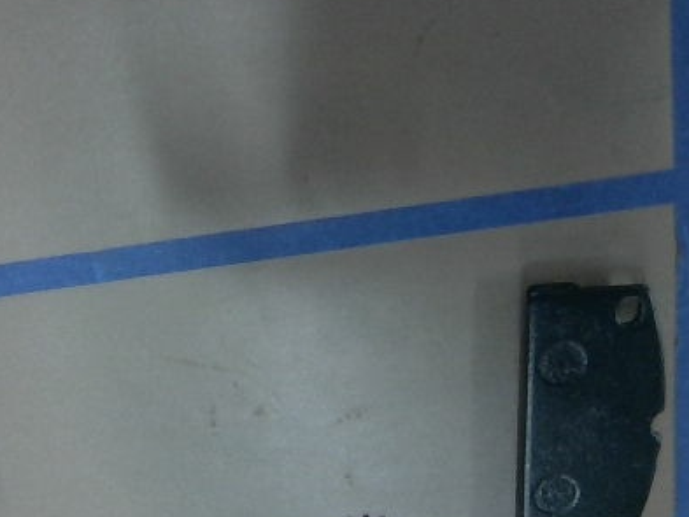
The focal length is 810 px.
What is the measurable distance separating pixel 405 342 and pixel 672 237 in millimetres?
82

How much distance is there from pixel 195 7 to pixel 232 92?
0.023 meters

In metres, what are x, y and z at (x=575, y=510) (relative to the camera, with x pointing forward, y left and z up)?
(0.254, -0.072, -0.079)

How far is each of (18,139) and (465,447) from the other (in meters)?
0.162

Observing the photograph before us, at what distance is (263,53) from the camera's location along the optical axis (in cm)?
21.7

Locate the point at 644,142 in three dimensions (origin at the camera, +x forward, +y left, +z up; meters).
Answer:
(0.230, -0.082, 0.032)

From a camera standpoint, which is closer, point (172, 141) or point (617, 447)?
point (172, 141)

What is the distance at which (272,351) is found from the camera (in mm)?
244

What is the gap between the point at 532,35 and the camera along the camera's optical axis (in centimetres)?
21.9

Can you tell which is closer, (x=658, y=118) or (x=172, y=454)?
(x=658, y=118)

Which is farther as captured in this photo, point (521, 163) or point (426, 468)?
point (426, 468)

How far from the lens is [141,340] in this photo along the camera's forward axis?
241 millimetres

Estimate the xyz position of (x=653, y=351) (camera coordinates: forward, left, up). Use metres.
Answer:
(0.239, -0.089, -0.027)

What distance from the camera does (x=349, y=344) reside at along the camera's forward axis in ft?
0.801

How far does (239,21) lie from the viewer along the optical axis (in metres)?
0.214

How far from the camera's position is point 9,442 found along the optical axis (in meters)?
0.249

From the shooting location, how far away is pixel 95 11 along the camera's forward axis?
21.1cm

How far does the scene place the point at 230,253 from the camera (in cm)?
23.4

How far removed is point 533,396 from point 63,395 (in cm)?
14.2

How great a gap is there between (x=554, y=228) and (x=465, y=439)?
0.072 meters

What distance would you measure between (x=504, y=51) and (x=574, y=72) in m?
0.020
